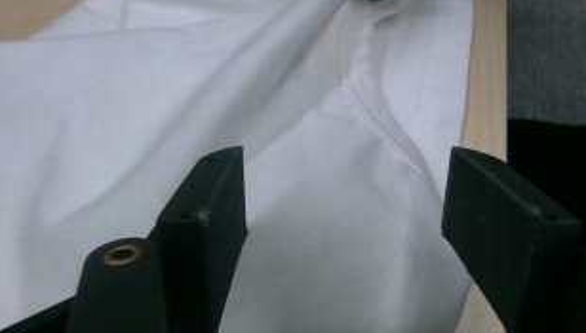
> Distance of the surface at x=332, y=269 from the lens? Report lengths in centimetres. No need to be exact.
roughly 14 cm
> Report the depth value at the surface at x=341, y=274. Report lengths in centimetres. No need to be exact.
roughly 14 cm
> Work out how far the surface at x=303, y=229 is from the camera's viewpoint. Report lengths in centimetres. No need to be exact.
roughly 14 cm
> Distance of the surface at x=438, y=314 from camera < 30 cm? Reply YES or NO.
YES
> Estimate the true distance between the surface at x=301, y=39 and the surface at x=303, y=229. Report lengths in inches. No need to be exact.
roughly 4 in
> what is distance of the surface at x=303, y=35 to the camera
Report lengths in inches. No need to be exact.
roughly 8 in
